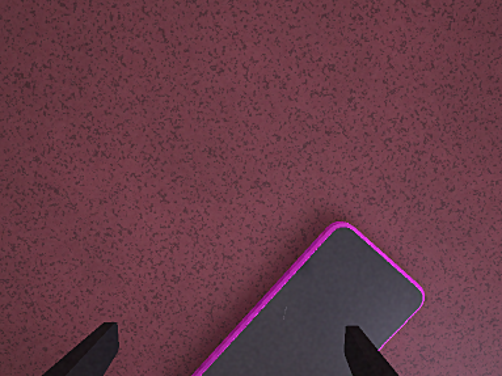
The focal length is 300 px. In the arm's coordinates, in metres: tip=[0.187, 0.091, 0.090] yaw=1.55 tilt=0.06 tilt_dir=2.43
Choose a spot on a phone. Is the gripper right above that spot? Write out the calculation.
Phone: at (299, 342)
Spot straight below the gripper: (234, 286)
Gap right in the image ~ 0.039 m
Gap up in the image ~ -0.030 m
Image right, in the arm's axes = (cos(yaw), sin(yaw)) = (cos(1.55), sin(1.55)) = (0.021, 1.000)
Image up, in the arm's axes = (-sin(yaw), cos(yaw)) = (-1.000, 0.021)
Move = gap right * image right + gap up * image up = 0.039 * (0.021, 1.000) + (-0.030) * (-1.000, 0.021) = (0.031, 0.038) m
New position = tip + move = (0.187, 0.091) + (0.031, 0.038) = (0.218, 0.129) m
Distance to move = sqrt(0.031**2 + 0.038**2) = 0.049 m
Lined up (within 0.02 m)? 0.049 >= 0.02, so no
